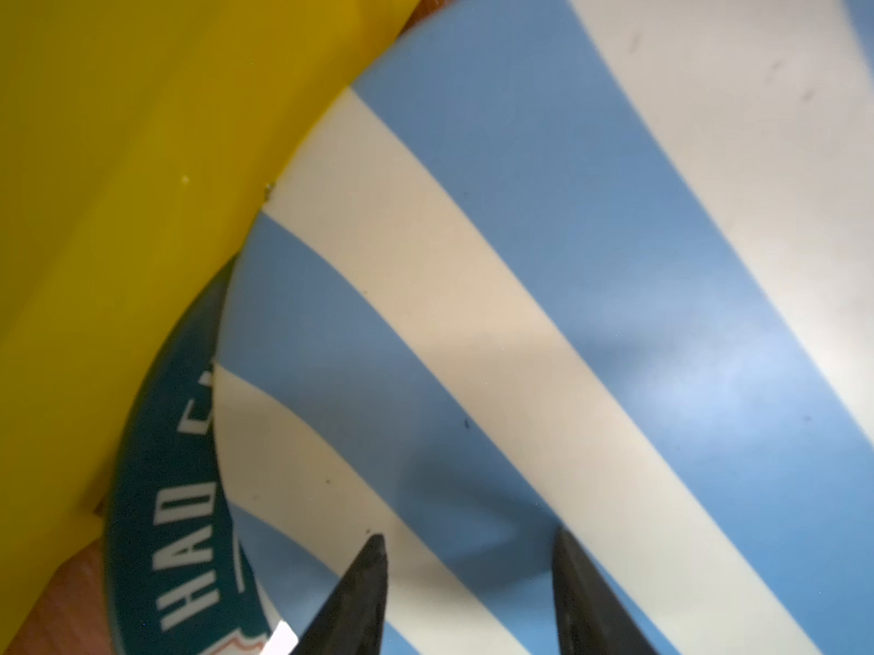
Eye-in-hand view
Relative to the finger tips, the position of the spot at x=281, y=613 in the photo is lower.
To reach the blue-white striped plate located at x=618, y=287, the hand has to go right.
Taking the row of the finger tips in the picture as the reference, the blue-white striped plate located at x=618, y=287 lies above it.
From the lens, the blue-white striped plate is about 3 inches away.
